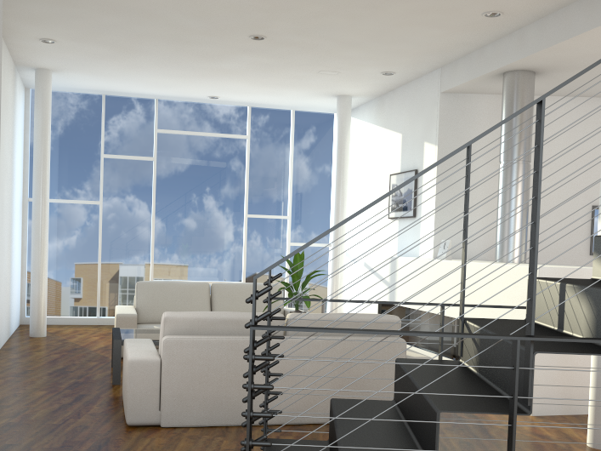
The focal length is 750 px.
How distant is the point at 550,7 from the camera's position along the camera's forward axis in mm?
4677

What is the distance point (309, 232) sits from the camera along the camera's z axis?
28.0 feet

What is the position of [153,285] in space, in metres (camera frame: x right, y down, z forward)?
(-1.25, 0.51, 6.34)

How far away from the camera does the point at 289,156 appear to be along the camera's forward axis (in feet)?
27.8

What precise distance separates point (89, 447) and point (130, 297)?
4.81m

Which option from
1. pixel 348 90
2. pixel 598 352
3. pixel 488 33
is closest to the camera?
pixel 598 352

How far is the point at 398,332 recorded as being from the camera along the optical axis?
1925mm

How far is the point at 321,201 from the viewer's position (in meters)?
8.58

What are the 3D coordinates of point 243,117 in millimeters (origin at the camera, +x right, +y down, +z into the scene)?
(-626, -1183, 8338)

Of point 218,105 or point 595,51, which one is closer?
point 595,51

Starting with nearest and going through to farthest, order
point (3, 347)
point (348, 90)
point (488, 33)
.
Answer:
point (488, 33), point (3, 347), point (348, 90)

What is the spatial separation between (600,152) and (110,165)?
476 centimetres

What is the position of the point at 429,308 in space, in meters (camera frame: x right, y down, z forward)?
(0.95, 0.61, 5.55)

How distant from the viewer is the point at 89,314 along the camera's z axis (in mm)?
7857

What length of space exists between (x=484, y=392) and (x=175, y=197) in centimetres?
623

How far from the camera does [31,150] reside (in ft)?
25.4

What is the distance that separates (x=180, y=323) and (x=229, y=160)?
4729 millimetres

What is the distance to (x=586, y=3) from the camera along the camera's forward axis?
4.46 meters

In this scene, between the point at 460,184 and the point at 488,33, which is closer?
the point at 488,33

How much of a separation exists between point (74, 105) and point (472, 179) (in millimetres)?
4170

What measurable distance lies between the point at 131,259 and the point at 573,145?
14.8 ft

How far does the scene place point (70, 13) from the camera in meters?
5.08
